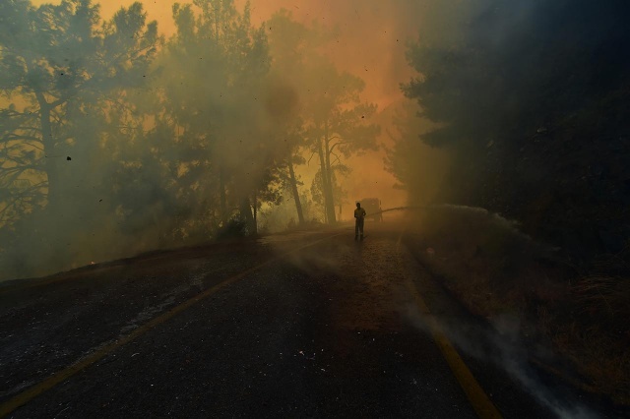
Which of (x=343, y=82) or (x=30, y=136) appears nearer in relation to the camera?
(x=30, y=136)

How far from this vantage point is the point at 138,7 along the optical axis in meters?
14.7

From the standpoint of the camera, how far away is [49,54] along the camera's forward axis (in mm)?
12859

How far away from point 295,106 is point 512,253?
55.3 feet

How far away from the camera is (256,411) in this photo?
253 cm

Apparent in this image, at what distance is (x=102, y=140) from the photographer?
16.0m

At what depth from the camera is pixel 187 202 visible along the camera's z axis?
16922 millimetres

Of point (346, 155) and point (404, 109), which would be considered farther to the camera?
point (404, 109)

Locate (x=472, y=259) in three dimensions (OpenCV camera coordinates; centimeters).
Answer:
(359, 114, 725)

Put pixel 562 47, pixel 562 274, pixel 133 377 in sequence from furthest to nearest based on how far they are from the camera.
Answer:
pixel 562 47
pixel 562 274
pixel 133 377

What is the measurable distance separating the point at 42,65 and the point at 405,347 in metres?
17.0

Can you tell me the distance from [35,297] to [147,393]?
4227 mm

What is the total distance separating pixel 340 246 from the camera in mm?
10969

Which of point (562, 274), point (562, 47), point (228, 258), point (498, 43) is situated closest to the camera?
point (562, 274)

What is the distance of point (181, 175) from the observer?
16.9 meters

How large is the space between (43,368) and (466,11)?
19127 mm

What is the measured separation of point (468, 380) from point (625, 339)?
1.91m

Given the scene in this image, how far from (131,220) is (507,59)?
59.7ft

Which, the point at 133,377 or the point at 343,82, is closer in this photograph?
the point at 133,377

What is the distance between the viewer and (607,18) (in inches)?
376

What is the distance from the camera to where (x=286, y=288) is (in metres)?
5.87

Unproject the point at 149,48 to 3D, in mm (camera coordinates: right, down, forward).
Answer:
(-7986, -7749, 15258)

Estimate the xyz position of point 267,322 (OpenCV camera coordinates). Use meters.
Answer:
(-0.65, 1.54, 4.32)
